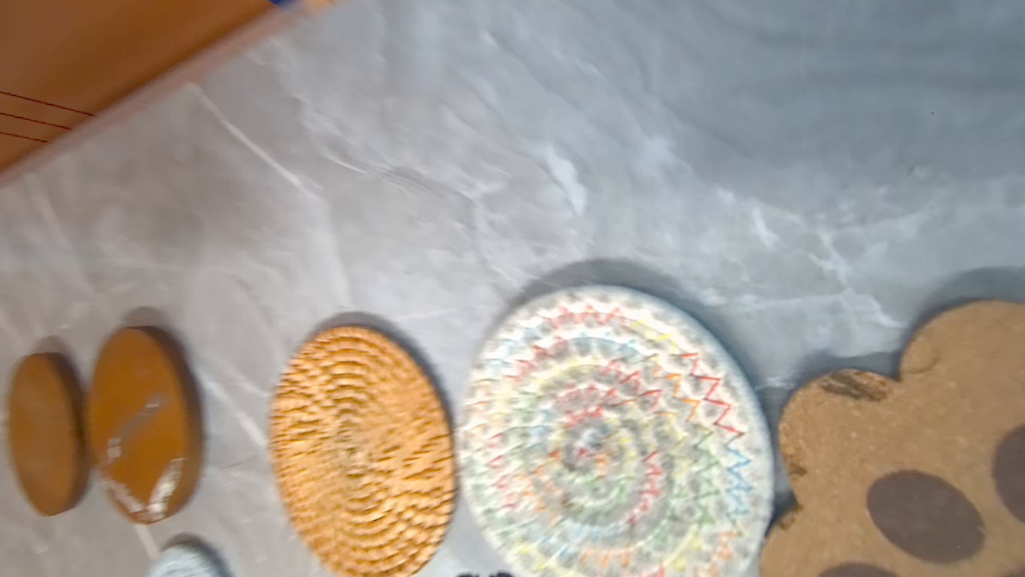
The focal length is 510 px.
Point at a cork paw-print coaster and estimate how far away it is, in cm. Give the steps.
Position in the image: (147, 439)
Opposite edges: (139, 327), (151, 522)
Size in pixels = sqrt((151 - 139)^2 + (522 - 327)^2) = 195 px
True size ≈ 10.7 cm
Distance from the camera = focal length * true size / size in pixels = 510 * 10.7 / 195 = 28.0 cm
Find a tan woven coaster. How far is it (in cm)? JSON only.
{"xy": [360, 426], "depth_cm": 22.5}
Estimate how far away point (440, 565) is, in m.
0.213
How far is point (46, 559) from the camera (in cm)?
39.4
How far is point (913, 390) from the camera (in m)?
0.131
